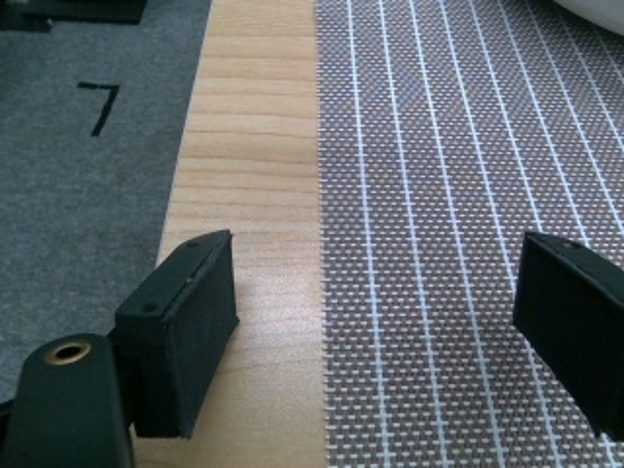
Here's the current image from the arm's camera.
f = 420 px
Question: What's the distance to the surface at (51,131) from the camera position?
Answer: 0.990 m

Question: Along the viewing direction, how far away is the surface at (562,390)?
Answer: 0.099 m

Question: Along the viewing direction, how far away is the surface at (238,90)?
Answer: 0.145 m

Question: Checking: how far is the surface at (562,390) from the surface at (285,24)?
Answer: 0.152 m

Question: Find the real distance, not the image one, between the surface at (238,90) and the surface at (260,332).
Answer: 0.083 m

